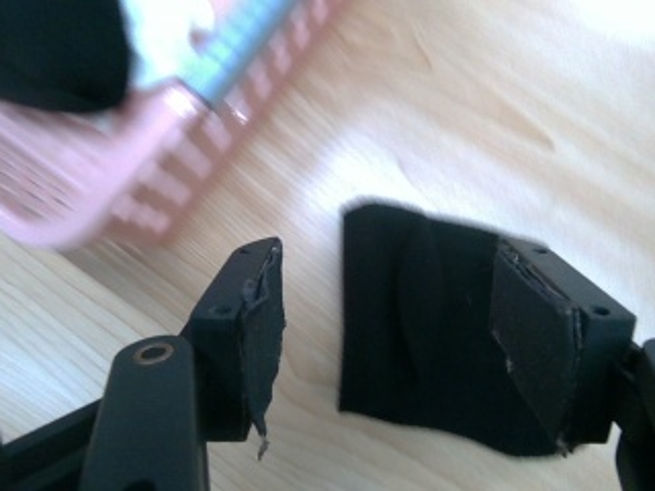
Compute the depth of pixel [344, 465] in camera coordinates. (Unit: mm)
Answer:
200mm
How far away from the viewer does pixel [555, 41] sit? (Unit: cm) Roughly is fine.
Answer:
22cm
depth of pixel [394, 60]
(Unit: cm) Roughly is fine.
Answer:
22cm
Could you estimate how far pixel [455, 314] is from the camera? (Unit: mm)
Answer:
205mm
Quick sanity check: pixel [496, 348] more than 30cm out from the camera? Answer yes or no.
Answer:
no
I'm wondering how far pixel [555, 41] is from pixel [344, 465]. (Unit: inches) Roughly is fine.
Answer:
9in
